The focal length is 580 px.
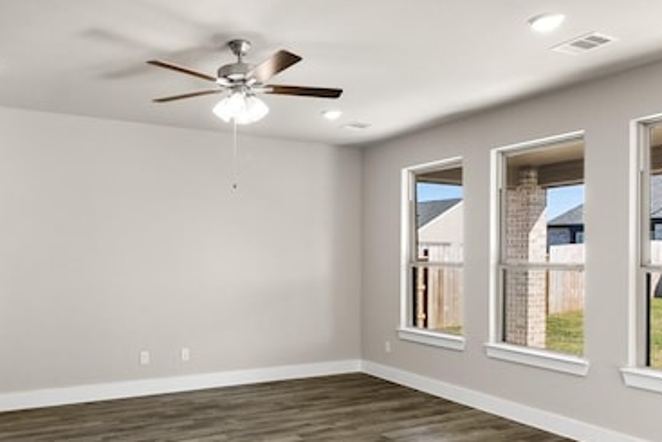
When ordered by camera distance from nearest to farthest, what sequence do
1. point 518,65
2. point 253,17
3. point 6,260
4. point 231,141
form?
point 253,17 < point 518,65 < point 6,260 < point 231,141

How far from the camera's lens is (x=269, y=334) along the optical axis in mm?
6311

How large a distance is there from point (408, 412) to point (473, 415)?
0.54 m

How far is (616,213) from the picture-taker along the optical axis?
431 cm

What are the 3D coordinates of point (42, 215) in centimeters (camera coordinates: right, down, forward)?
(-261, -5, 509)

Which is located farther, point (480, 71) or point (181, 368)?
point (181, 368)

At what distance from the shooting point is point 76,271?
5.22 m

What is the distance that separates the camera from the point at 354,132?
618 centimetres

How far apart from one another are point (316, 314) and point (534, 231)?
8.64 feet

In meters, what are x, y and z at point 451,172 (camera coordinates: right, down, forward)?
(1.20, -0.48, 6.05)

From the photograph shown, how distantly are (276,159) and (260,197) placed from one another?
0.47 metres

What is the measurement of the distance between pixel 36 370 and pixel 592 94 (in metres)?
5.12

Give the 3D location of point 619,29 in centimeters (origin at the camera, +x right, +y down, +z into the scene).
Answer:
(162, -107, 351)

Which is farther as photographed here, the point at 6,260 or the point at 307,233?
the point at 307,233

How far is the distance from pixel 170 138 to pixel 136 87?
4.51ft

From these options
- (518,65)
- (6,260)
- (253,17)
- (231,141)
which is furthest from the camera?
(231,141)

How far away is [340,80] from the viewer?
14.3 feet

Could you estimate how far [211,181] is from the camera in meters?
6.03

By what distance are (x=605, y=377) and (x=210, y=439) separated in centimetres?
290

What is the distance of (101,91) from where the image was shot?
4512mm

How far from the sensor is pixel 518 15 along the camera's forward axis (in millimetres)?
3279

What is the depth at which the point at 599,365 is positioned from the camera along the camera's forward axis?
14.2ft

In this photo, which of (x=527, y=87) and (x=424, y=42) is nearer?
(x=424, y=42)
